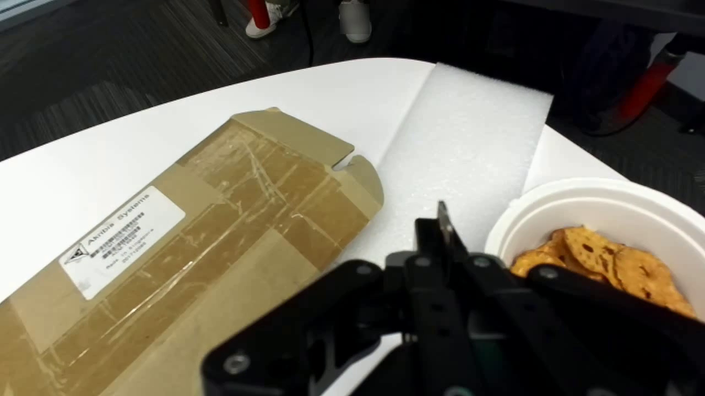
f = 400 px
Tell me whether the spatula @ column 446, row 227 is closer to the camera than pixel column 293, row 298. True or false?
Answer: False
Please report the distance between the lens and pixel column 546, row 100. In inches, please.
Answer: 14.7 in
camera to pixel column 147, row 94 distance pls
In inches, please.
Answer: 61.0 in
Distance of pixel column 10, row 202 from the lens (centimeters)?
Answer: 35.6 cm
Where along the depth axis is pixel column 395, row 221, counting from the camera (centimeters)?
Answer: 31.3 cm
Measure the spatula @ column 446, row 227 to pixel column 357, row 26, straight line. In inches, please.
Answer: 60.6 in
